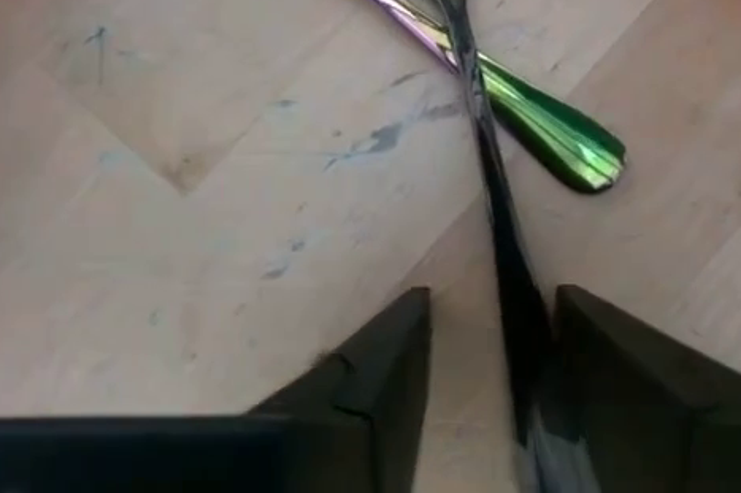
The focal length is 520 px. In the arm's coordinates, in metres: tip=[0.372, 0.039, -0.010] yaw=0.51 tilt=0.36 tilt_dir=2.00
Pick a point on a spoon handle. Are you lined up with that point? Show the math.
Spoon handle: pixel (494, 194)
Spot straight below the gripper: (487, 302)
Error right in the image ≈ 0.001 m
Error up in the image ≈ 0.024 m
Image right, in the arm's axes = (cos(yaw), sin(yaw)) = (cos(0.51), sin(0.51)) = (0.873, 0.488)
Image up, in the arm's axes = (-sin(yaw), cos(yaw)) = (-0.488, 0.873)
Move = error right × image right + error up × image up = 0.001 × (0.873, 0.488) + 0.024 × (-0.488, 0.873) = (-0.011, 0.021) m
Target = tip + move = (0.372, 0.039) + (-0.011, 0.021) = (0.361, 0.060) m
Distance to move = √((-0.011)² + 0.021²) = 0.024 m
Lined up (within 0.02 m)? 0.024 ≥ 0.02, so no
